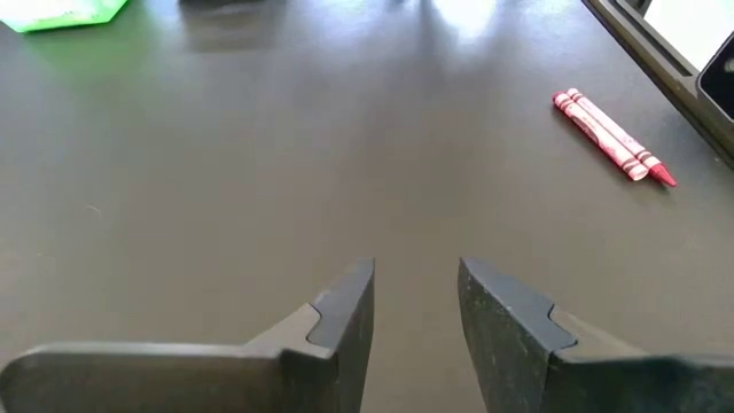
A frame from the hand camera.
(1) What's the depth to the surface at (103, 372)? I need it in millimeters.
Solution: 36 millimeters.
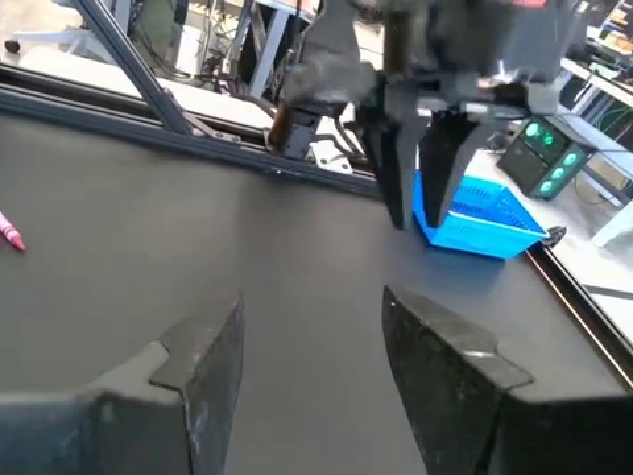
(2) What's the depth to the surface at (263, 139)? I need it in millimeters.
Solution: 555 millimeters.
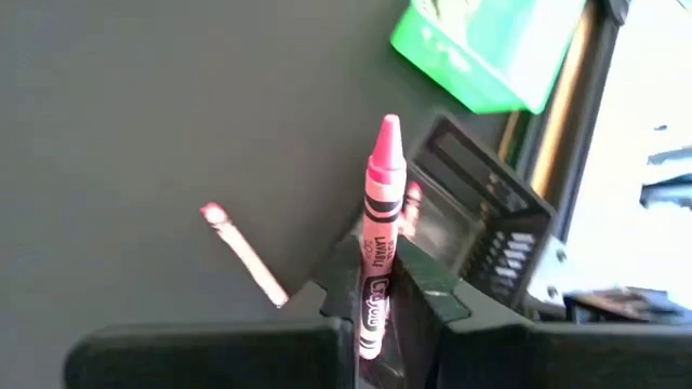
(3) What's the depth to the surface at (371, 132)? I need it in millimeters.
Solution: 256 millimeters.
